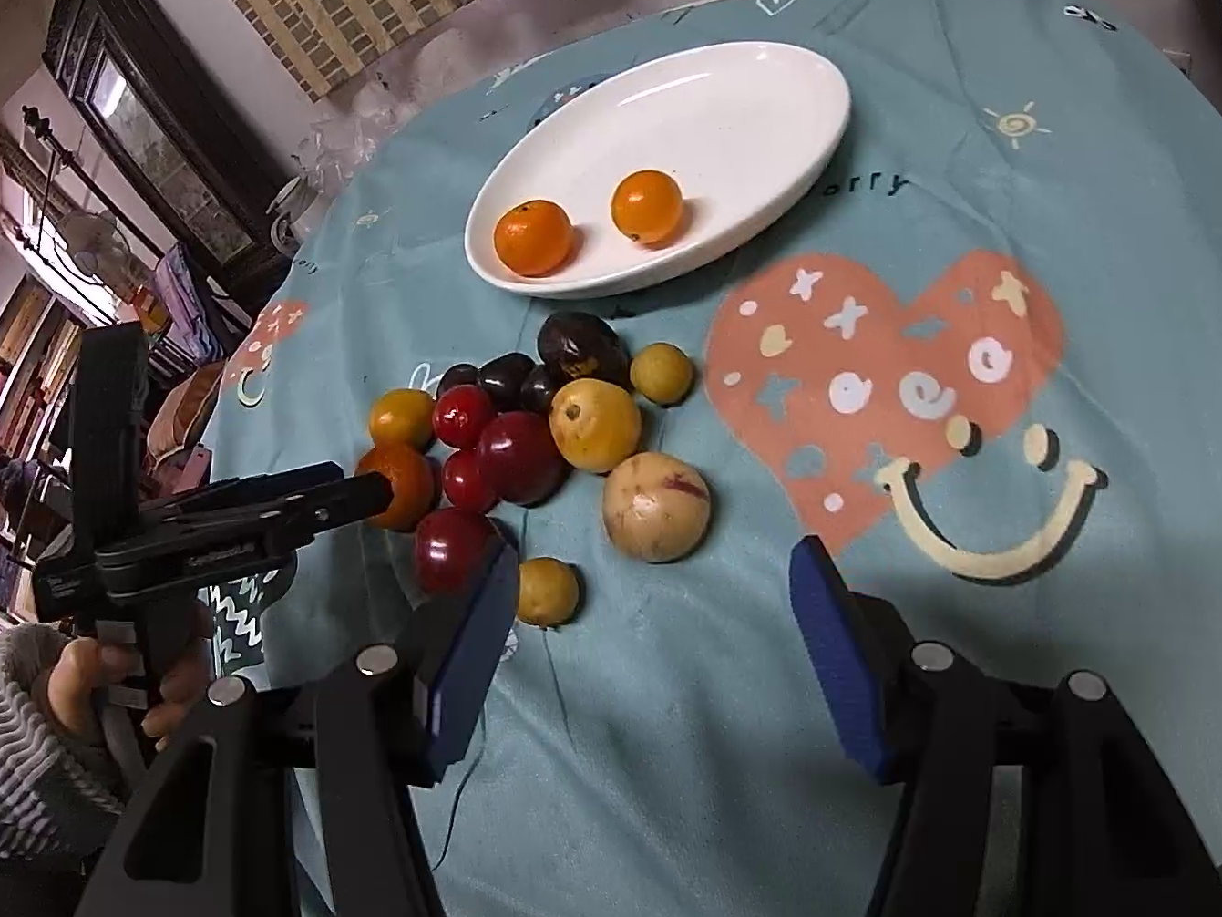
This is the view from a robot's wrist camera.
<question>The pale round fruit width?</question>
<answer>3.9 centimetres</answer>
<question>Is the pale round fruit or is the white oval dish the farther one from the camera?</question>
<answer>the white oval dish</answer>
